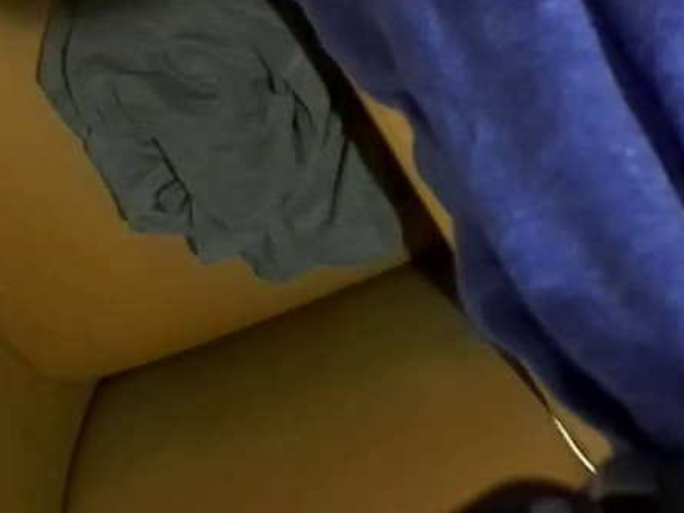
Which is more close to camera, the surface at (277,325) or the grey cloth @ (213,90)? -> The grey cloth @ (213,90).
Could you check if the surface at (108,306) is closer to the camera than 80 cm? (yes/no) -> No.
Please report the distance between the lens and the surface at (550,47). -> 14.7 cm.
